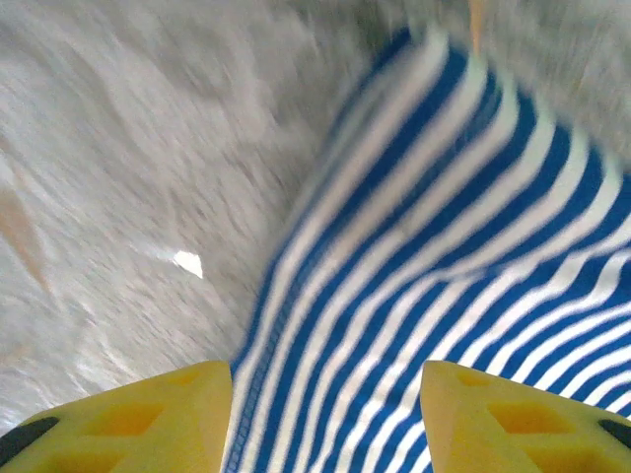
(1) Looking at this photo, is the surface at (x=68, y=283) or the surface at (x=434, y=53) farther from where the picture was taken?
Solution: The surface at (x=68, y=283)
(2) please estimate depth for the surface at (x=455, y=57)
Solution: ~3.4 inches
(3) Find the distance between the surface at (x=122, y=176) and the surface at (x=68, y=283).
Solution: ~1.5 inches
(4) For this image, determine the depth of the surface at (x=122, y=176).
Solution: ~3.8 inches
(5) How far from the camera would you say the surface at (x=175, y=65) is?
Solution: ~3.4 inches
